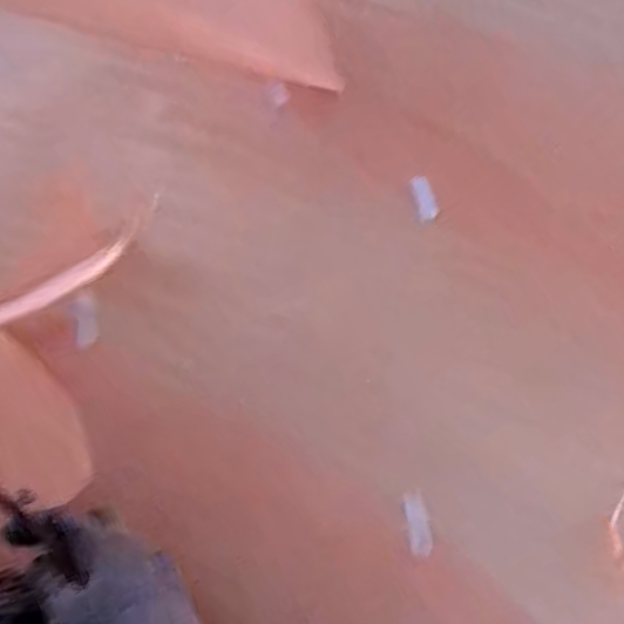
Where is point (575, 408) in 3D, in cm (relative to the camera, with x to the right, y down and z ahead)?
(19.2, 7.0, 48.7)

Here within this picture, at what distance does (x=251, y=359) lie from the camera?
1.716 ft

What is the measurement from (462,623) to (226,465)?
199mm

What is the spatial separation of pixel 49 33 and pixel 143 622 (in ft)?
1.62

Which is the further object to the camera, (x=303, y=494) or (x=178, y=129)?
(x=178, y=129)

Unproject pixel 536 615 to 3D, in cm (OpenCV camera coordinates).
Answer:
(15.4, 20.7, 45.7)

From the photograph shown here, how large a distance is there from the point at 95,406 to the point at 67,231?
0.14 m

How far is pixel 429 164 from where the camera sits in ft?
1.81

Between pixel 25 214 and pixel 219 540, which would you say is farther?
pixel 25 214

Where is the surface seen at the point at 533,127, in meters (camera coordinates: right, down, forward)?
(0.184, -0.154, 0.561)

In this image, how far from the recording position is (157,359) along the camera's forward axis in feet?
1.72

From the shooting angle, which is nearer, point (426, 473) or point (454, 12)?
point (426, 473)

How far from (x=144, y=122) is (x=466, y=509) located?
15.54 inches

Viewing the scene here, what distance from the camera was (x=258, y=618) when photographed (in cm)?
47.2

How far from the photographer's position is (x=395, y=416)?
0.50 metres

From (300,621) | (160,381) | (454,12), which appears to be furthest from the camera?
(454,12)

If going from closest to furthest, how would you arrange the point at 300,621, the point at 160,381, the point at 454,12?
the point at 300,621
the point at 160,381
the point at 454,12

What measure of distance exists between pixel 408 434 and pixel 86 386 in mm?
244

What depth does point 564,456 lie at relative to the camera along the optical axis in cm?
47.6

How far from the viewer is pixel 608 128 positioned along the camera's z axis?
0.55 metres

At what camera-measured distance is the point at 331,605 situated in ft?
1.55

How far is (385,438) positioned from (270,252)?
170 millimetres

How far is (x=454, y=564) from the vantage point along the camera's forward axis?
1.548ft
